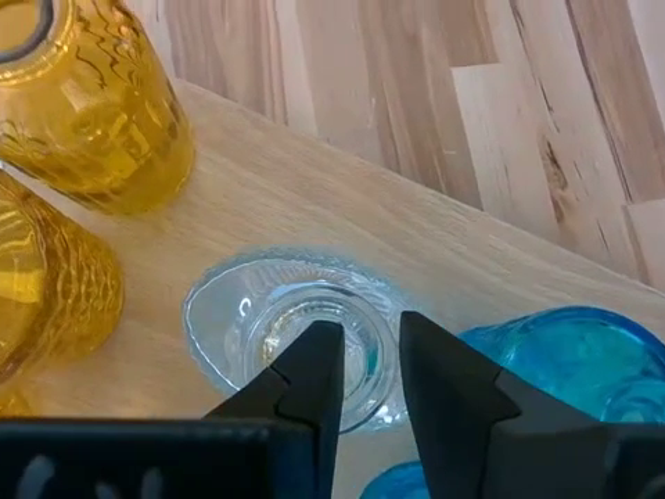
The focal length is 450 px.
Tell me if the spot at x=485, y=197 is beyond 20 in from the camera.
Nope
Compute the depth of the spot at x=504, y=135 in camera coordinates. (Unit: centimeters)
About 27.3 cm
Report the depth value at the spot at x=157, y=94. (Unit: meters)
About 0.150 m
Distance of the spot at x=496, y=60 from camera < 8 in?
Nope
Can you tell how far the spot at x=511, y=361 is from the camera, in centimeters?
About 12.6 cm
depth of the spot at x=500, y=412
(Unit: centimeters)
About 6.0 cm
